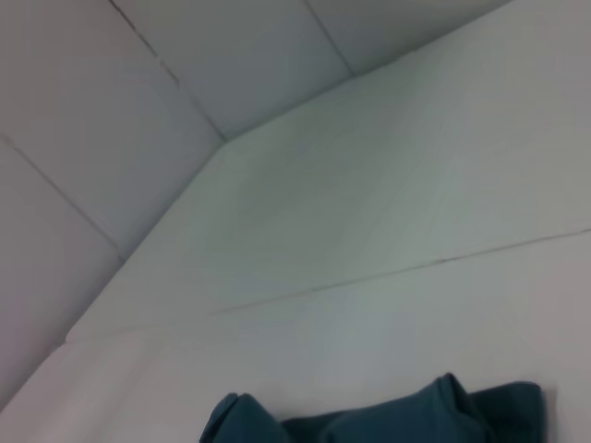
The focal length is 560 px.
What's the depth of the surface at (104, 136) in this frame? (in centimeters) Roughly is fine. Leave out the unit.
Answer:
109
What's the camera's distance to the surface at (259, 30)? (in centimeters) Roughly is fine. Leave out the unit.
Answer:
107
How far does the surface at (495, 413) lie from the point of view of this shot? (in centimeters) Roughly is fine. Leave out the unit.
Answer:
33
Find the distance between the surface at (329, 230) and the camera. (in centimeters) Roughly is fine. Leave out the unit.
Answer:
65
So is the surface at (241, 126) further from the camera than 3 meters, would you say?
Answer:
No
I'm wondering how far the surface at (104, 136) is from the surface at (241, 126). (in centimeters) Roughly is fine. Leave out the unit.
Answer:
29
